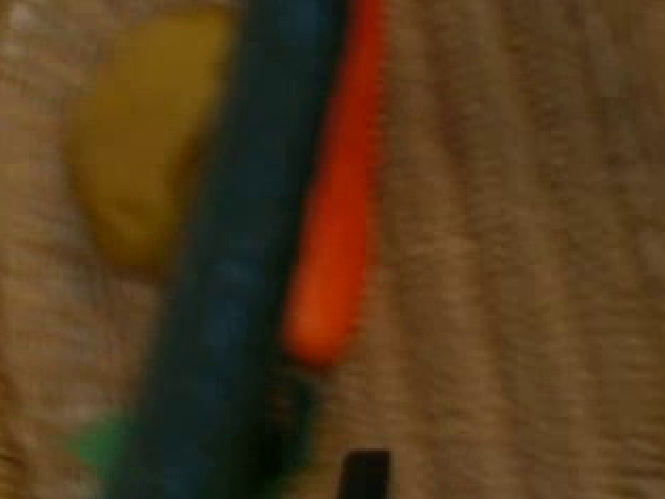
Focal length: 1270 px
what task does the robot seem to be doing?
maybe picking up or sorting vegetables
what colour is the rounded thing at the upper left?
dull yellow
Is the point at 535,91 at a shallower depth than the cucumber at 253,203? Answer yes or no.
no
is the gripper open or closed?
can't tell, since only a small dark piece shows at the bottom edge and it may not even be the gripper.
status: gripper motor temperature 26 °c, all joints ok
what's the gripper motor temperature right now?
26 °c
